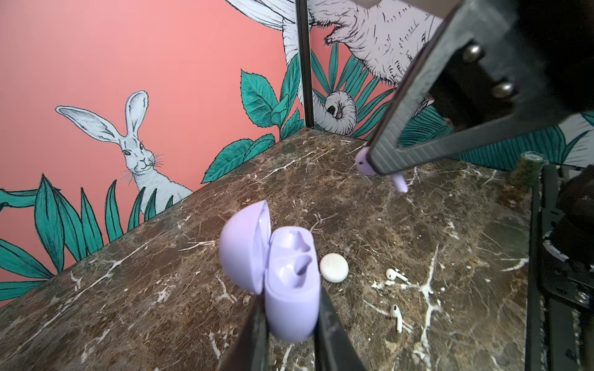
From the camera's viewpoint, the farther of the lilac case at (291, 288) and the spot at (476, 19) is the spot at (476, 19).
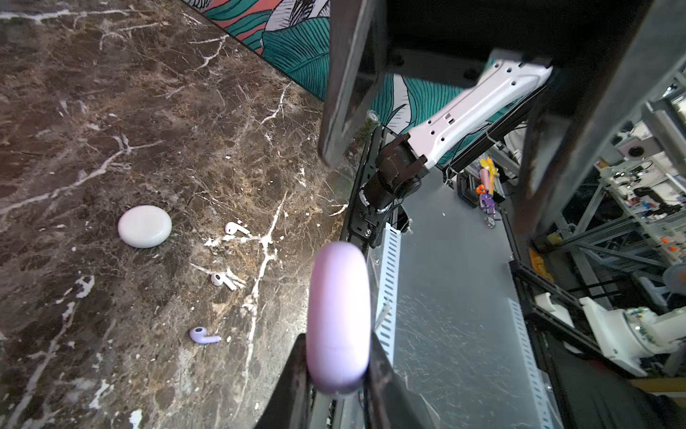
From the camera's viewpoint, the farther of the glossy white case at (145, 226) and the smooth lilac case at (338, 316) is the glossy white case.
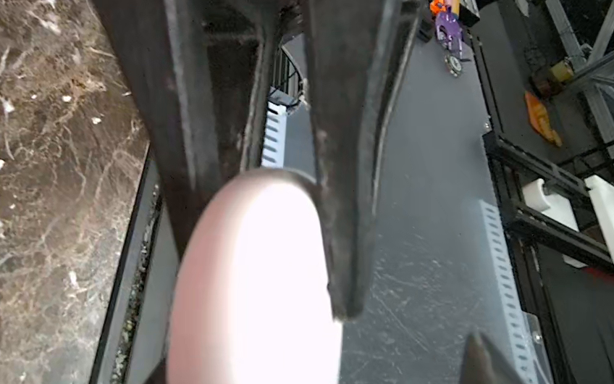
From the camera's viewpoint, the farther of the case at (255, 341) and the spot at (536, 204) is the spot at (536, 204).
